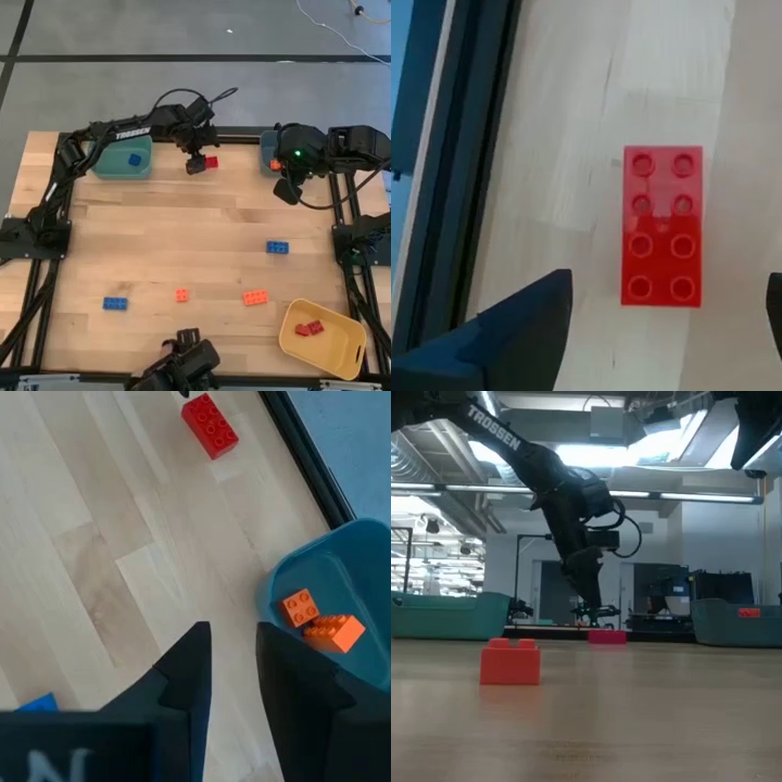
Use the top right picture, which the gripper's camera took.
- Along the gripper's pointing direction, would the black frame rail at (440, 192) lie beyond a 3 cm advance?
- Yes.
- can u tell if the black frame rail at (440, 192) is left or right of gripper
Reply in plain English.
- Relative to my fingers, the black frame rail at (440, 192) is on my left.
